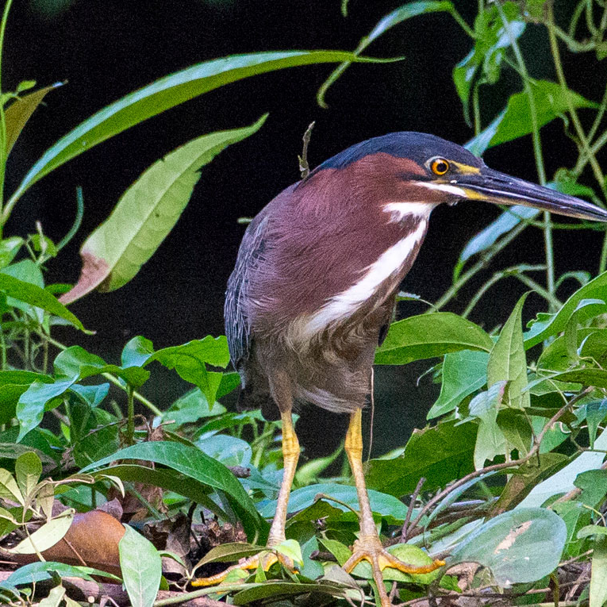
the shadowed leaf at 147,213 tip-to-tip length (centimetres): 10
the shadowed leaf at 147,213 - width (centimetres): 2
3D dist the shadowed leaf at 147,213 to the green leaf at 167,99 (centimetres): 5
